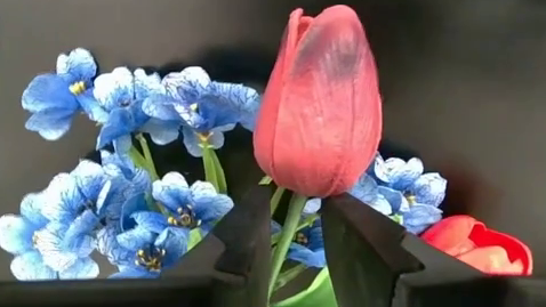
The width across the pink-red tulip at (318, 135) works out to three centimetres.
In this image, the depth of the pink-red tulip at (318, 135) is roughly nine centimetres.
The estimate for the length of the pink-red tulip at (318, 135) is five centimetres.
